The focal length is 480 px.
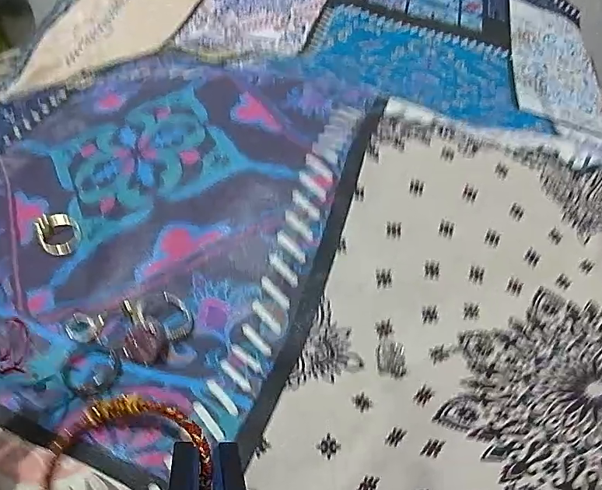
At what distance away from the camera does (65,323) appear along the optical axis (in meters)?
0.171

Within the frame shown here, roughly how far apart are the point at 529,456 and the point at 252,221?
136 mm

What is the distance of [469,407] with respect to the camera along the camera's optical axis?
14.0 centimetres

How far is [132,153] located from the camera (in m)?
0.230

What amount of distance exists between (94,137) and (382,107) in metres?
0.159

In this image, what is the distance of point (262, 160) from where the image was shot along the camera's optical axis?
0.215m

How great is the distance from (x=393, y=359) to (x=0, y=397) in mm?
145

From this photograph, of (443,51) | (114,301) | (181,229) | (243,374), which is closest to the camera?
(243,374)

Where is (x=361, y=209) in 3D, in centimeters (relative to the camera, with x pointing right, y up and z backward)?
(2.5, 1.5, -20.0)

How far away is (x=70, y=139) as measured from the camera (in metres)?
0.248

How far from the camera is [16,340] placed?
0.162 metres

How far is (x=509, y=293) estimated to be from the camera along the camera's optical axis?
0.585 feet

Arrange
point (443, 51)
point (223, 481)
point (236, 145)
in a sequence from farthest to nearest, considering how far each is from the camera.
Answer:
point (443, 51) → point (236, 145) → point (223, 481)

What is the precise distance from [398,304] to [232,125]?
12.0cm

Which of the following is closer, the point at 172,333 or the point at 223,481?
the point at 223,481

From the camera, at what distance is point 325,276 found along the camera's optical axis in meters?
0.187

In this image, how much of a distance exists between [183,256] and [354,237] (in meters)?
0.070

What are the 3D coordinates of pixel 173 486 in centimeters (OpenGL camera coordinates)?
(-2.6, -5.0, -8.9)

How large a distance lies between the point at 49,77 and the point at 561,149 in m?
0.518

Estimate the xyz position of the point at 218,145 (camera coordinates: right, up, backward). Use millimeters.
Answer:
(-38, 48, -224)

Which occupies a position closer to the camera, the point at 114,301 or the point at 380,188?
the point at 114,301

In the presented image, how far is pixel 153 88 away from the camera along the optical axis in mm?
272
